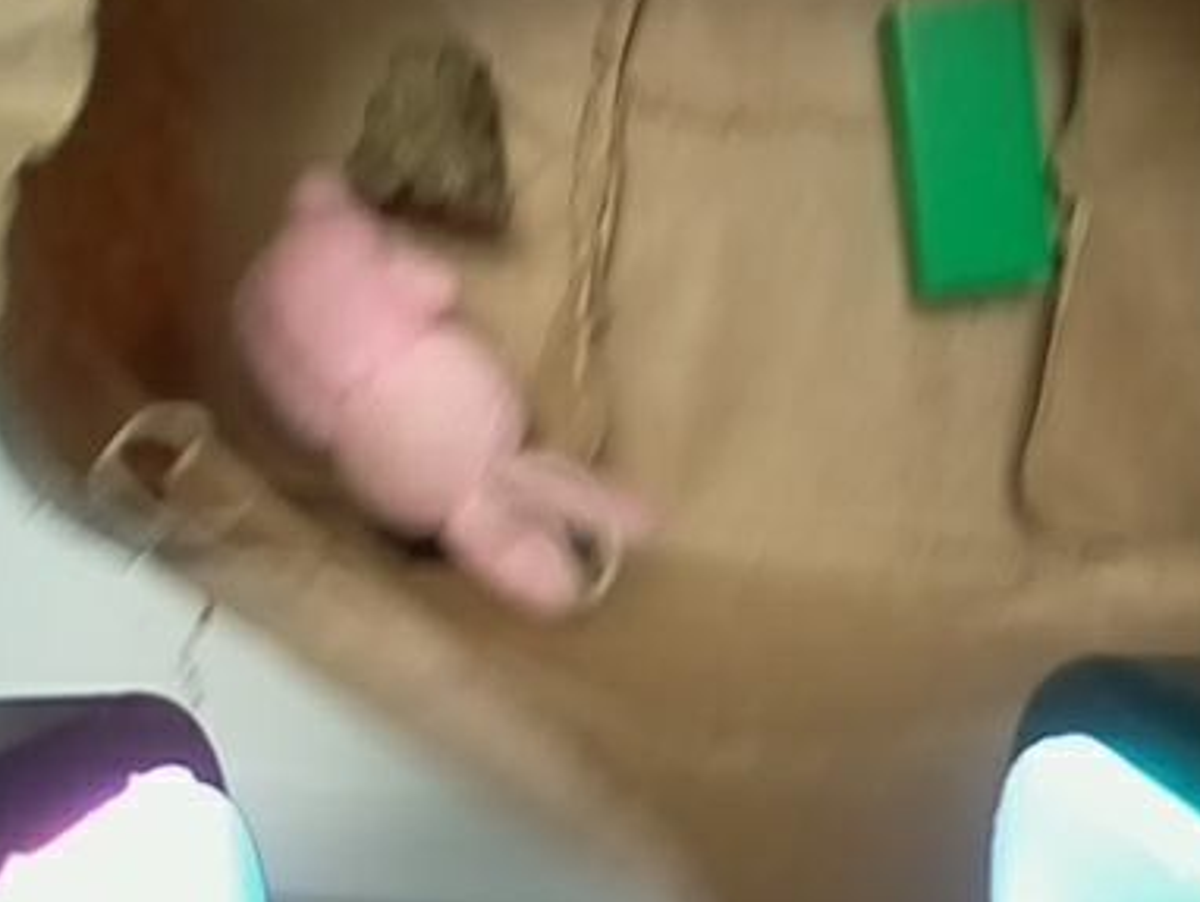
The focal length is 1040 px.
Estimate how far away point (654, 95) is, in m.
0.227
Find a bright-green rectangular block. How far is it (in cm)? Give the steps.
Position in the image: (959, 51)
Edge pixels: (897, 154), (1040, 137)
Size in pixels = √((1040 - 897)² + (154 - 137)²) = 144 px
Real size ≈ 3.1 cm
Depth = focal length · real size / size in pixels = 1040 · 3.1 / 144 = 22.4 cm
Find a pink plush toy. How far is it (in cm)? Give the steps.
Position in the image: (365, 363)
Edge pixels: (347, 484), (488, 354)
Size in pixels = √((488 - 347)² + (484 - 354)²) = 192 px
Real size ≈ 3.7 cm
Depth = focal length · real size / size in pixels = 1040 · 3.7 / 192 = 20.0 cm
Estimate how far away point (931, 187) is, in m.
0.220
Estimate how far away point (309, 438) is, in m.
0.203
